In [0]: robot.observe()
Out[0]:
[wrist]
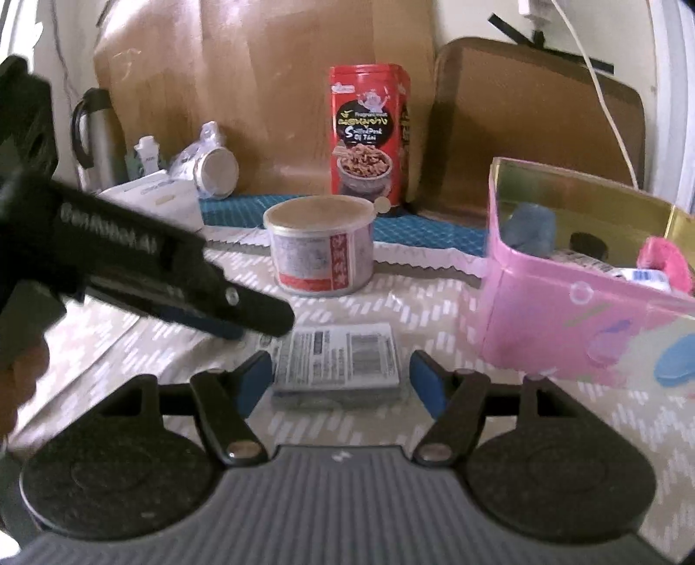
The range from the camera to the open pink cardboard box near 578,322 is 138 mm.
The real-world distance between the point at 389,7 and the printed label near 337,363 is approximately 489 mm.
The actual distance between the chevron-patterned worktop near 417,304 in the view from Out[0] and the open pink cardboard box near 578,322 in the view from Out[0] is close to 112 mm.
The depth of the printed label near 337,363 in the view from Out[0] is 167 mm.
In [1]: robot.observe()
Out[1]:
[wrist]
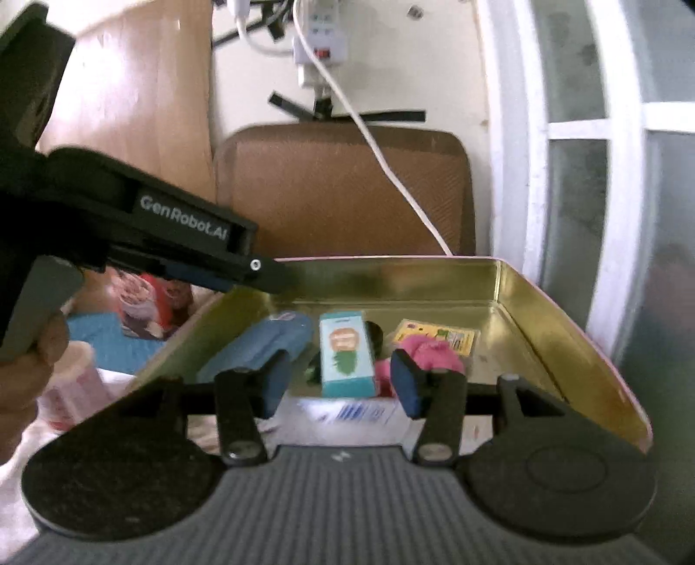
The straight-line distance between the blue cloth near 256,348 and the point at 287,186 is 232 mm.
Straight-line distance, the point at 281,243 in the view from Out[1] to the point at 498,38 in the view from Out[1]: 438 mm.
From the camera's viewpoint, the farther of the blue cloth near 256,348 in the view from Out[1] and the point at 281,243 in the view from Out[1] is the point at 281,243 in the view from Out[1].
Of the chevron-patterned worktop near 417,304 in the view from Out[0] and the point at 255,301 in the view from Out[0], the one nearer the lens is the point at 255,301 in the view from Out[0].
